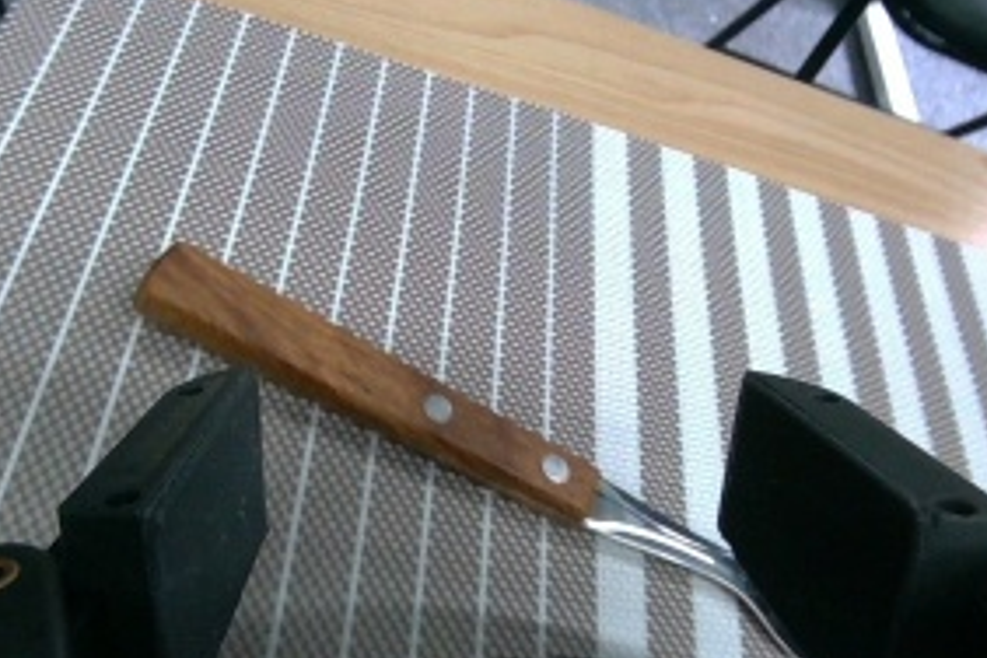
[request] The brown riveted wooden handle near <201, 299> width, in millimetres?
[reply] 15 mm
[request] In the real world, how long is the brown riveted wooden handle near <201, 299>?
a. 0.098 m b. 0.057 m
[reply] a. 0.098 m
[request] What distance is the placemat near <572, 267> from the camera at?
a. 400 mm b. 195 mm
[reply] b. 195 mm
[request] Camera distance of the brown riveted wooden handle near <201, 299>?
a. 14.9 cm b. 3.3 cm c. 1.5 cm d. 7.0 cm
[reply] a. 14.9 cm
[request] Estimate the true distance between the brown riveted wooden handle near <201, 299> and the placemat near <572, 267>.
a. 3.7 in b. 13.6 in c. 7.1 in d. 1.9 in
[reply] a. 3.7 in
